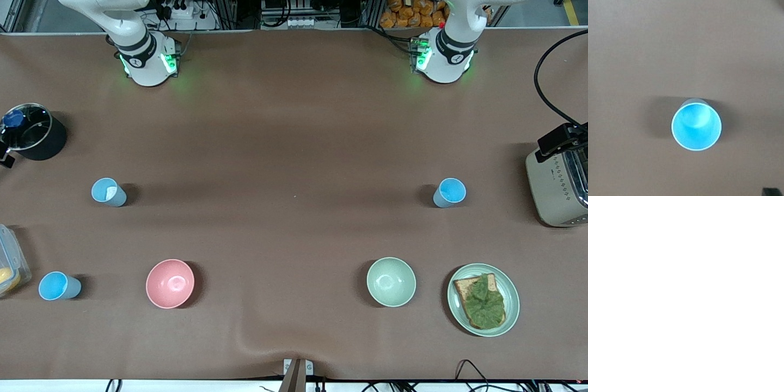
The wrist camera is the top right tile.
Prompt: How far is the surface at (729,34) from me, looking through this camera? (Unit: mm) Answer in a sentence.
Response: In camera coordinates, the surface at (729,34) has a depth of 585mm.

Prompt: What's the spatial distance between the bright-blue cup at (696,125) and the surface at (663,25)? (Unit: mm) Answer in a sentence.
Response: The real-world distance between the bright-blue cup at (696,125) and the surface at (663,25) is approximately 183mm.

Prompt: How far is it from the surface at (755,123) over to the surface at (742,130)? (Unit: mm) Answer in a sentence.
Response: Measured in 3D, the distance from the surface at (755,123) to the surface at (742,130) is 25mm.

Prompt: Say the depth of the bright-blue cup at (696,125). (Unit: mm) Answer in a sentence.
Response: The bright-blue cup at (696,125) sits 598mm from the camera.

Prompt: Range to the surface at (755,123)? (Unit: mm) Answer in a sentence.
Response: The surface at (755,123) lies at roughly 619mm from the camera.

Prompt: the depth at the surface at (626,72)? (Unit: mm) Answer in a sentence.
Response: Looking through the camera, the surface at (626,72) is about 597mm away.

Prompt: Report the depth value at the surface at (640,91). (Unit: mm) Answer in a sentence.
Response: The surface at (640,91) sits 604mm from the camera.

